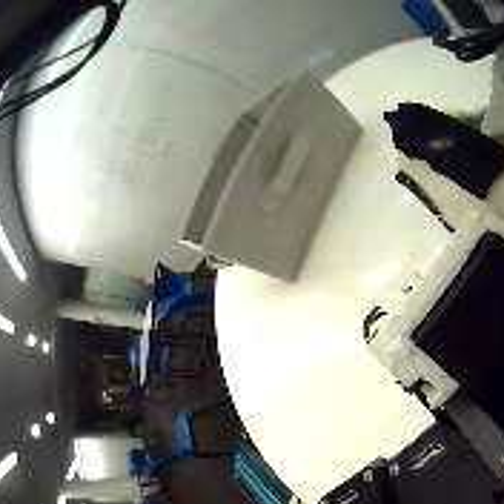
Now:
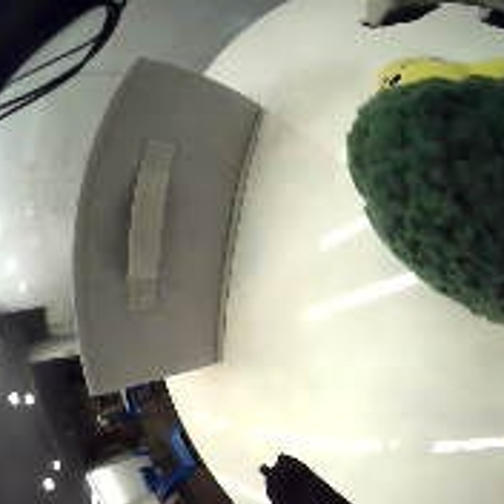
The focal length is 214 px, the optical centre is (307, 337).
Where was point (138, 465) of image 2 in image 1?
[129, 447]
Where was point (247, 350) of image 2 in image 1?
[326, 264]
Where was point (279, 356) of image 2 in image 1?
[354, 260]
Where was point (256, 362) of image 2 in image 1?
[332, 270]
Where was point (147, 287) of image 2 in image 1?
[278, 198]
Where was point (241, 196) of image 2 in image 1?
[341, 174]
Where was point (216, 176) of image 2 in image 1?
[330, 156]
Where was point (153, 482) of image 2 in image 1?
[138, 466]
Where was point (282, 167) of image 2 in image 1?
[372, 160]
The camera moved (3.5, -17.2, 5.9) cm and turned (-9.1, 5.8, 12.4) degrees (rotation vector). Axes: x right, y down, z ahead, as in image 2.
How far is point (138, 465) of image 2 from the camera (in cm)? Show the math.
In image 1: (129, 447)
Lens distortion: too large to triangulate
Depth ≈ 422.3 cm
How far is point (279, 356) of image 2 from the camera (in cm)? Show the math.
In image 1: (354, 260)
Lens distortion: small
With the camera's turn undone = (354, 260) rotated by (9.1, -5.8, -12.4) degrees = (312, 214)
Disparity in y = 214 - 356 = -142 px
Pixels from centre = 214 - 337 = -123 px
Depth = (focal length · move down - pixels from centre · move ahead) / disparity = (214 · (-17.2) - (-123) · 5.9) / (-142) = (-3680.8 - (-725.7)) / (-142) = -2955.1 / (-142) = 20.8 cm
